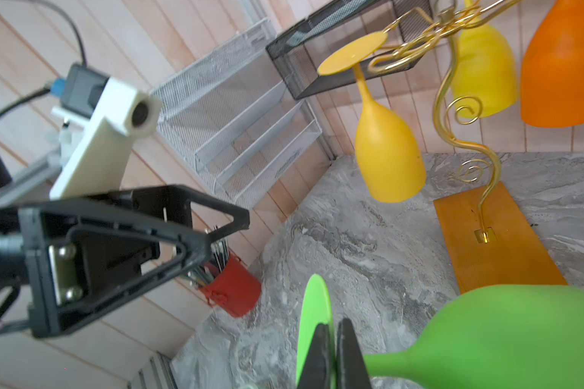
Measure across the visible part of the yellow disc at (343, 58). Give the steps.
Real size ≈ 8.2 cm
Edge pixels: (320, 74), (384, 32)
Apparent size = sqrt((384 - 320)^2 + (74 - 32)^2) = 77 px
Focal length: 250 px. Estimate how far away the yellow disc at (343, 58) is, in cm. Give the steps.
Depth = focal length * real size / apparent size = 250 * 8.2 / 77 = 26.6 cm
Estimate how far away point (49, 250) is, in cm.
13.0
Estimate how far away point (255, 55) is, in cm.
63.7
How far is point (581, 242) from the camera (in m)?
0.352
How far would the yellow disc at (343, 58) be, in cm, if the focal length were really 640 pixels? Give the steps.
Depth = focal length * real size / apparent size = 640 * 8.2 / 77 = 68.2 cm
